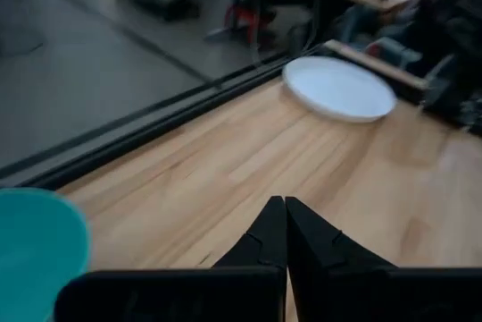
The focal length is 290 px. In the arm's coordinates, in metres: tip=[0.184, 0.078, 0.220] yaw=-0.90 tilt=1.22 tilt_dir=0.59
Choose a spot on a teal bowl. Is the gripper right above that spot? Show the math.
Teal bowl: at (29, 233)
Spot straight below the gripper: below the image
Gap right in the image ≈ -0.207 m
Gap up in the image ≈ 0.107 m
Image right, in the arm's axes = (cos(yaw), sin(yaw)) = (cos(-0.90), sin(-0.90)) = (0.622, -0.783)
Image up, in the arm's axes = (-sin(yaw), cos(yaw)) = (0.783, 0.622)
Move = gap right · image right + gap up · image up = -0.207 · (0.622, -0.783) + 0.107 · (0.783, 0.622) = (-0.045, 0.229) m
Goal = tip + move = (0.184, 0.078) + (-0.045, 0.229) = (0.139, 0.307) m
Distance to move = √((-0.045)² + 0.229²) = 0.233 m
Lined up (within 0.02 m)? 0.233 ≥ 0.02, so no
